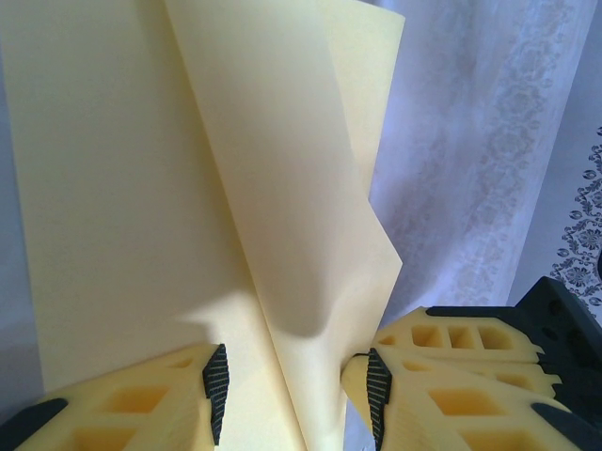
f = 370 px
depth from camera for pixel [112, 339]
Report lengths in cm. Approximately 7.3 centimeters.
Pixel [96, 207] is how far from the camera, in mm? Roughly 64 millimeters from the viewpoint.
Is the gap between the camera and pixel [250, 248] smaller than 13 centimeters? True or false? true
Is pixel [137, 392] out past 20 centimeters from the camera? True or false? false
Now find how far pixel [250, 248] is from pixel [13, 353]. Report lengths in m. 0.053 meters or so.
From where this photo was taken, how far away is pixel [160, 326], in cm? I'd estimate 8.1 centimeters.
